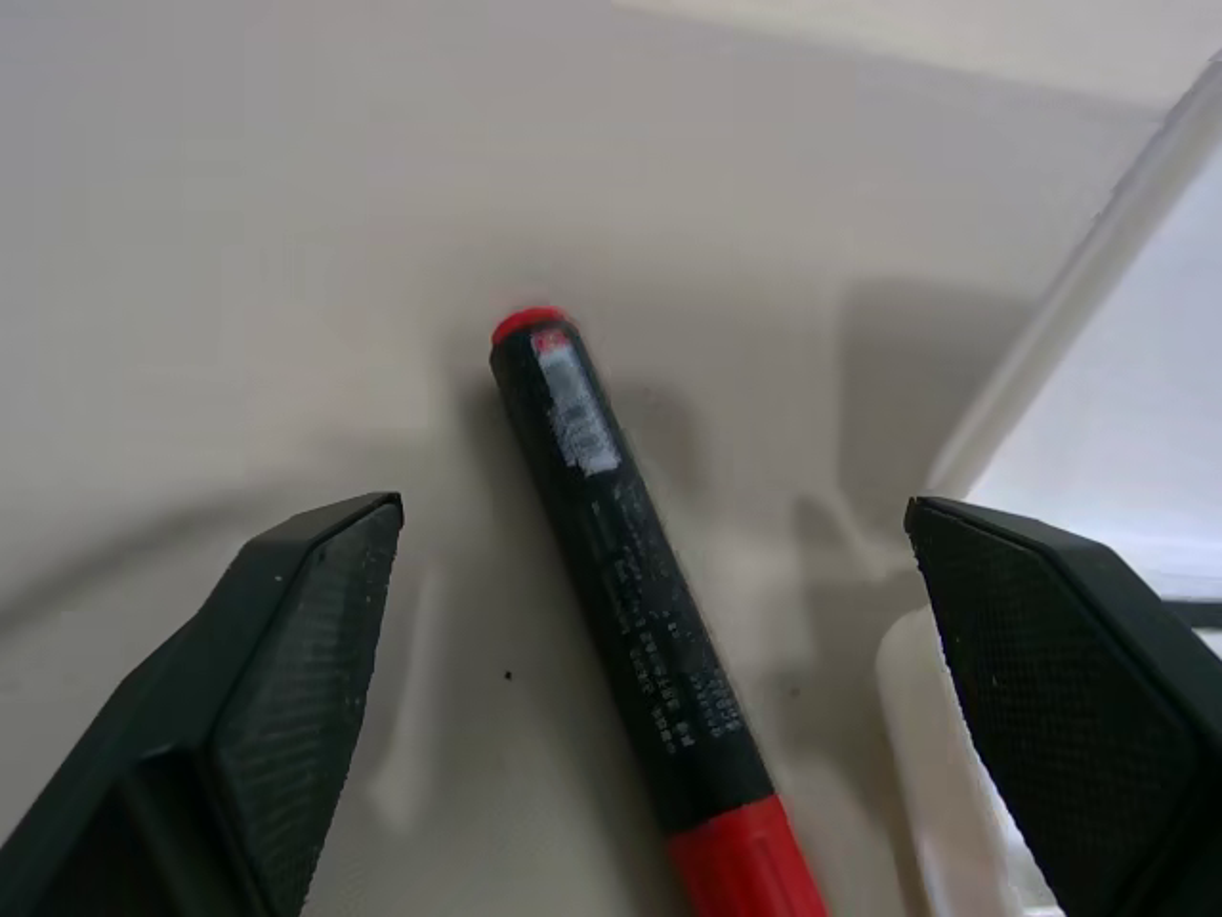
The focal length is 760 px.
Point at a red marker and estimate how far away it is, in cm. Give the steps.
Position in the image: (632, 633)
Edge pixels: (596, 646), (696, 603)
Size in pixels = √((696 - 596)² + (646 - 603)²) = 109 px
Actual size ≈ 1.6 cm
Distance = focal length × actual size / size in pixels = 760 × 1.6 / 109 = 11.2 cm
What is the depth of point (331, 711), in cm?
7.6
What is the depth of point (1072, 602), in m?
0.068
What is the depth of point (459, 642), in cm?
11.2
